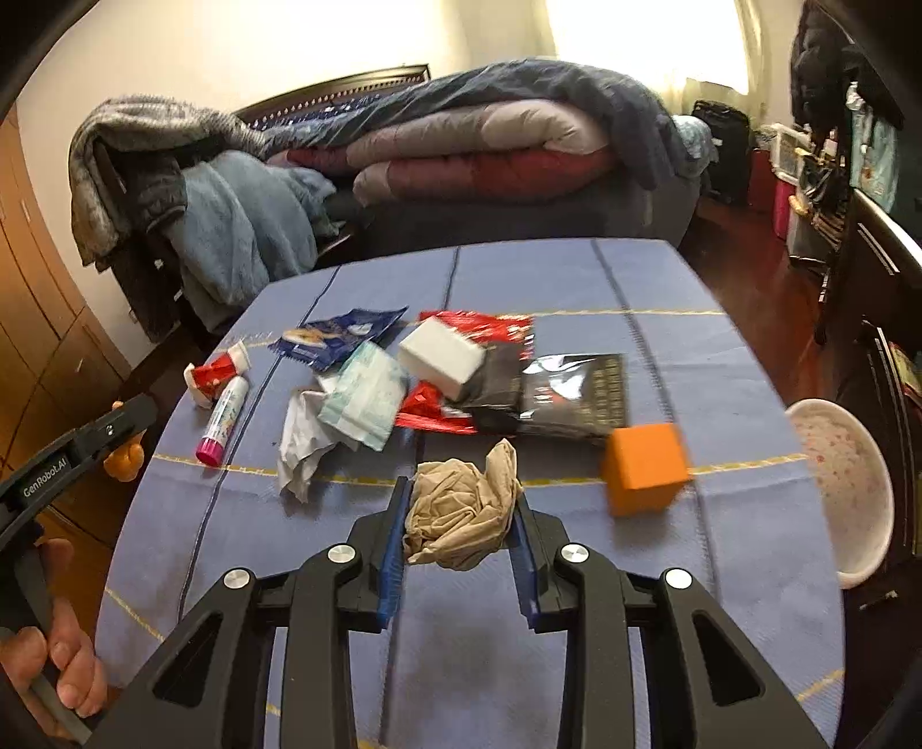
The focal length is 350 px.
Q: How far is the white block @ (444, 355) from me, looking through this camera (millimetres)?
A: Around 225mm.
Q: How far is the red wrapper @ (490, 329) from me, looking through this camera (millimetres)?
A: Around 258mm.
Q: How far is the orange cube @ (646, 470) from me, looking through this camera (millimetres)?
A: Around 147mm.
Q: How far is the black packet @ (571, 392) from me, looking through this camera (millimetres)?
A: Around 194mm.
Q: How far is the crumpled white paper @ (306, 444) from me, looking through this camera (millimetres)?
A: Around 195mm.
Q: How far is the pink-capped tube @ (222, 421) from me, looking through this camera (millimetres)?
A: Around 255mm.
